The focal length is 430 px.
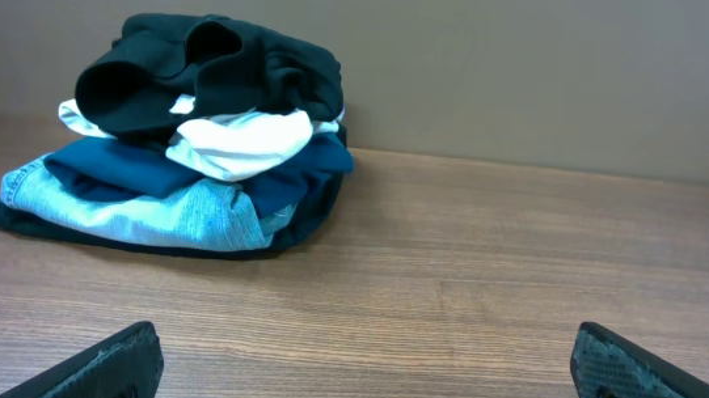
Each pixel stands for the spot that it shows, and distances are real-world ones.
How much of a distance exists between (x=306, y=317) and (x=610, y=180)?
0.53m

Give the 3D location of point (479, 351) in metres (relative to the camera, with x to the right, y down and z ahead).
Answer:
(0.095, 0.116, 0.322)

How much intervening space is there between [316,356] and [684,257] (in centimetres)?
43.2

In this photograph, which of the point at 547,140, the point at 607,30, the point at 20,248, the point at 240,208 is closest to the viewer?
the point at 240,208

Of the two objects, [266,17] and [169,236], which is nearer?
[169,236]

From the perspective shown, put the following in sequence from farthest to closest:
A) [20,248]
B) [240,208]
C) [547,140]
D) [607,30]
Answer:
[547,140] > [607,30] > [20,248] > [240,208]

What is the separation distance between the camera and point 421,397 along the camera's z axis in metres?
0.28

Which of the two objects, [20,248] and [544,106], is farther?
[544,106]

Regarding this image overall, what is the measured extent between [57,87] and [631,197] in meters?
0.82

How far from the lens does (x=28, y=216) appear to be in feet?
1.27

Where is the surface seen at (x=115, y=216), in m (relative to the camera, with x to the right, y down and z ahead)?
(-0.198, 0.015, 0.359)

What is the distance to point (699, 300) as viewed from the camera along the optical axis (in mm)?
399

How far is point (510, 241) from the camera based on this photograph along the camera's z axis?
0.46 m

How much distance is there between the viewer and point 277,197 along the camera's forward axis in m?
0.37

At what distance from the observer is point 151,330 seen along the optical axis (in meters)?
0.10

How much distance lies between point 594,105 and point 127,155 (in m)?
0.59

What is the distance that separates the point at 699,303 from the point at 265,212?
16.51 inches

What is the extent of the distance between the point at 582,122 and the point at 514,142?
10.0cm

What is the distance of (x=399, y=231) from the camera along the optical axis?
45.4 centimetres

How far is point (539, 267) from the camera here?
1.383 feet

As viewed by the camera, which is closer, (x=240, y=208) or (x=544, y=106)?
(x=240, y=208)

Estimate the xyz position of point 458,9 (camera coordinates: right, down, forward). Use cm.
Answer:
(13.1, -23.9, 52.9)

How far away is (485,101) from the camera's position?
1.941 ft
